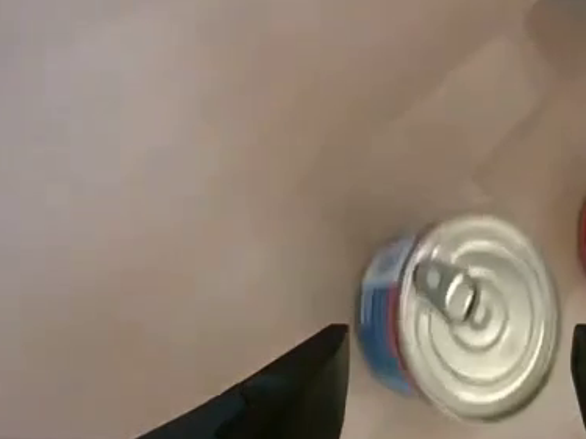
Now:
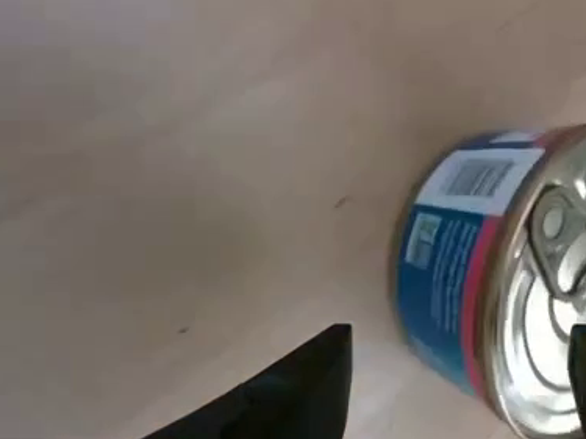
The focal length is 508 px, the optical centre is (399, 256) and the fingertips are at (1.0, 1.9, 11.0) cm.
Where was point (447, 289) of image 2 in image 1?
[382, 334]
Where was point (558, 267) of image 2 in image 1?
[447, 305]
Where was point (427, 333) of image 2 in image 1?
[383, 367]
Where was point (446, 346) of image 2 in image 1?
[393, 373]
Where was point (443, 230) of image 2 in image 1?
[374, 299]
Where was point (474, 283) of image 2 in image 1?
[390, 326]
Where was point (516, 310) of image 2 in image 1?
[425, 336]
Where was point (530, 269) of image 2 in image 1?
[428, 310]
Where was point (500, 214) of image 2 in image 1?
[396, 283]
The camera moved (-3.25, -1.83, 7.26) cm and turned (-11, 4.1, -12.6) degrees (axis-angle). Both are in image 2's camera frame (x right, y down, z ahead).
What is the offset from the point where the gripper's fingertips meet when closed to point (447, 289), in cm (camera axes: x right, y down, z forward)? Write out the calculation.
Same point in image 1: (382, 334)
Lens distortion: small
With the camera's turn undone = (382, 334) rotated by (11, -4.1, 12.6) degrees = (340, 227)
Disparity in x = 340 - 447 = -107 px
Pixels from centre = 340 - 399 = -59 px
Depth = (focal length * move right - pixels from centre * move ahead) / disparity = (508 * (-3.25) - (-59) * 7.26) / (-107) = (-1651 - (-428.34)) / (-107) = -1222.66 / (-107) = 11.4 cm
Right of the camera = (x - centre x) * depth / focal length = (447 - 399) * 11.4 / 508 = 1.1 cm
Down from the camera = (y - centre y) * depth / focal length = (289 - 256) * 11.4 / 508 = 0.7 cm
From the fingertips = (right, down, depth) - fingertips = (1.1, 0.7, 11.4) - (1.0, 1.9, 11.0) = (0.1, -1.2, 0.4) cm
Between the fingers? maybe
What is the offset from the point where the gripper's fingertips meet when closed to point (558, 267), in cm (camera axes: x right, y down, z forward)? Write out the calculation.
Same point in image 1: (447, 305)
Lens distortion: small
With the camera's turn undone = (447, 305) rotated by (11, -4.1, 12.6) degrees = (410, 213)
Disparity in x = 410 - 558 = -148 px
Pixels from centre = 410 - 399 = 11 px
Depth = (focal length * move right - pixels from centre * move ahead) / disparity = (508 * (-3.25) - 11 * 7.26) / (-148) = (-1651 - 79.86) / (-148) = -1730.86 / (-148) = 11.7 cm
Right of the camera = (x - centre x) * depth / focal length = (558 - 399) * 11.7 / 508 = 3.7 cm
Down from the camera = (y - centre y) * depth / focal length = (267 - 256) * 11.7 / 508 = 0.3 cm
From the fingertips = (right, down, depth) - fingertips = (3.7, 0.3, 11.7) - (1.0, 1.9, 11.0) = (2.7, -1.6, 0.7) cm
Between the fingers? maybe
